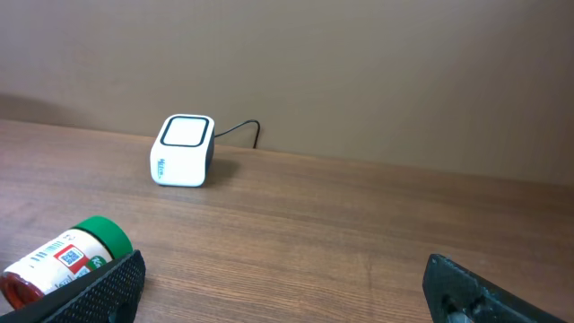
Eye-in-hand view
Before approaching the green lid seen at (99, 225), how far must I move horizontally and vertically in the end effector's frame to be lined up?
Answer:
18.5 cm left, 10.6 cm down.
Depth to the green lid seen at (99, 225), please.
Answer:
28.6 cm.
